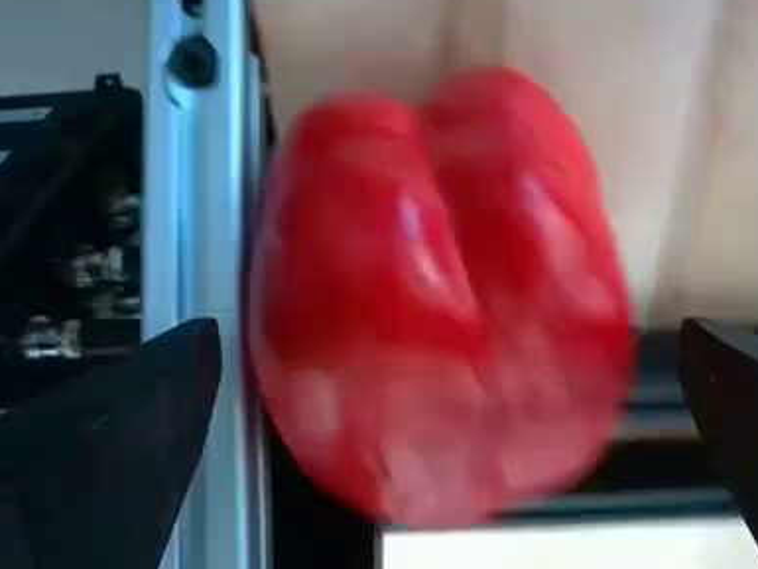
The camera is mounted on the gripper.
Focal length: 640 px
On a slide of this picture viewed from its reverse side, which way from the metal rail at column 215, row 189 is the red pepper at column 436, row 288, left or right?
left

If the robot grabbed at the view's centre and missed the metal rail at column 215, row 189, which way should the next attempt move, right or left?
left

